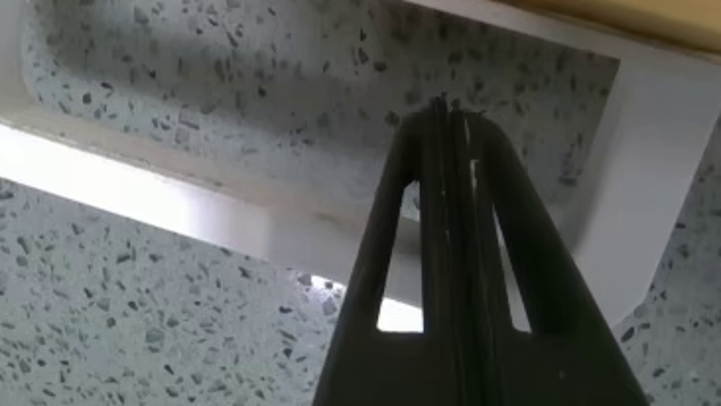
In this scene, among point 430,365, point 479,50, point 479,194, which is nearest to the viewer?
point 430,365

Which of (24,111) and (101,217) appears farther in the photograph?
(101,217)

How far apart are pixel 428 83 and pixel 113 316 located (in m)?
0.107

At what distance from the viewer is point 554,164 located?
0.148 metres

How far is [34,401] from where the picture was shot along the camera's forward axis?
0.194 metres

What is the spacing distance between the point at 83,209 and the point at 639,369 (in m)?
0.149

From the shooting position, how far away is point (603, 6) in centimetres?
6.8

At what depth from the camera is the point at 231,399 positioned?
18.1 cm

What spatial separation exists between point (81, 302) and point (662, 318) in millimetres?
152

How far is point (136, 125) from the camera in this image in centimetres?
16.4

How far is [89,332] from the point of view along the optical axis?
0.603 feet

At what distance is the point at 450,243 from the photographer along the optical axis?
0.093 m

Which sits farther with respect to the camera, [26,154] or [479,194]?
[26,154]

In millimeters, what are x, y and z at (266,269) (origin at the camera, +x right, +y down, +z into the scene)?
(-24, 17, 169)

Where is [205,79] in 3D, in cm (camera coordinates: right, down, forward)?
(-3.8, -3.0, 15.8)

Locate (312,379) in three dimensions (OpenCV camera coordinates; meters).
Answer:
(-0.012, 0.047, 0.175)

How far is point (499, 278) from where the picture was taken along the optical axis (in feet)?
0.286

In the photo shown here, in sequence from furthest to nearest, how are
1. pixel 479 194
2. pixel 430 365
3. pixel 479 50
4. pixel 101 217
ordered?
pixel 101 217
pixel 479 50
pixel 479 194
pixel 430 365

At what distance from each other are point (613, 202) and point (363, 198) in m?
0.068

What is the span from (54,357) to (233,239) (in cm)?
9.9

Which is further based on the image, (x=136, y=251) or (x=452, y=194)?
(x=136, y=251)

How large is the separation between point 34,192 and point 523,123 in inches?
5.08

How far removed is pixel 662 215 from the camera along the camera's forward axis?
4.11 inches
